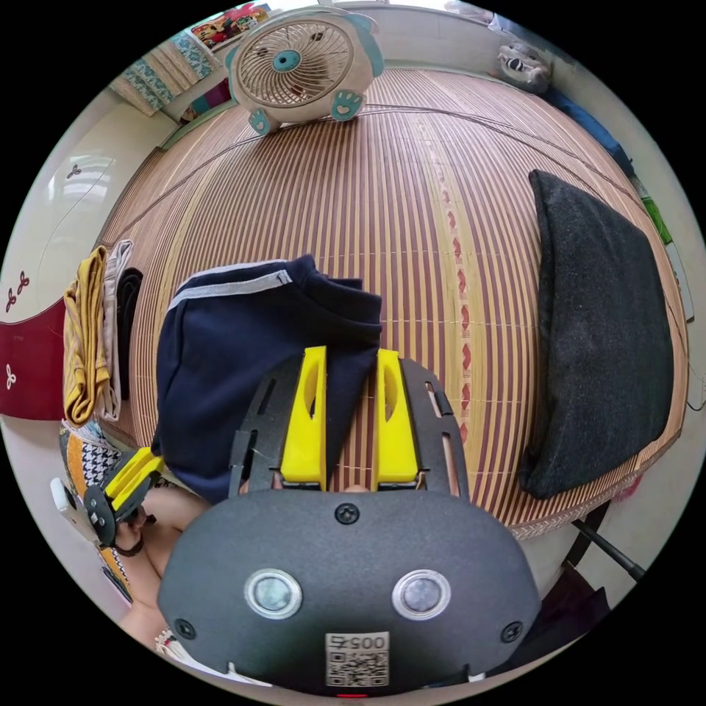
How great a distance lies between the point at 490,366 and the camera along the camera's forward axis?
0.18 m

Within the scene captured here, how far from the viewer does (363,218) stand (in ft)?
0.70

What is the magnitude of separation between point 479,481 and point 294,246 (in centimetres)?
34.4

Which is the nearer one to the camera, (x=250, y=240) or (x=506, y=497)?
(x=506, y=497)

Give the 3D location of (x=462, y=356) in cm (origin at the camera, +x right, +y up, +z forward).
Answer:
(10.5, 0.1, 18.7)

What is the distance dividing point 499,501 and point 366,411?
0.620 feet

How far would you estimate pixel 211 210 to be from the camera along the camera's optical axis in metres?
0.26

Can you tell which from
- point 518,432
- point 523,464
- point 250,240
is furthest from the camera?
point 250,240

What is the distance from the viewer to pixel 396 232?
206 millimetres

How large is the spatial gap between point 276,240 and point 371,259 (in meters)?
0.13

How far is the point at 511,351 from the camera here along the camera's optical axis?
17.4 cm

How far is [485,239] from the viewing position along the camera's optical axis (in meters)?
0.18

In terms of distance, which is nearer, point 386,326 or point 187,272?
point 386,326

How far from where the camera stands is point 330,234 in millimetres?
220

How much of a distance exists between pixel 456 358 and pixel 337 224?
206 millimetres

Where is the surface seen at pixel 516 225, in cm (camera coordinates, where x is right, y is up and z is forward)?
(20.1, 16.5, 17.7)

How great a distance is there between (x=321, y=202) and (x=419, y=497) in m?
0.31

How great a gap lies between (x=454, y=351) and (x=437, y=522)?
174 millimetres

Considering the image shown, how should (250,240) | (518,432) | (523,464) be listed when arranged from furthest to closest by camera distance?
(250,240) > (518,432) > (523,464)

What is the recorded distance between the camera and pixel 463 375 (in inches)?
7.33

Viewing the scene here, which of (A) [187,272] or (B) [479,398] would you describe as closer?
(B) [479,398]

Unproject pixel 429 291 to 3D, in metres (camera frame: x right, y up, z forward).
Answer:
(0.075, 0.068, 0.197)

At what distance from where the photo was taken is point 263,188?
9.72 inches
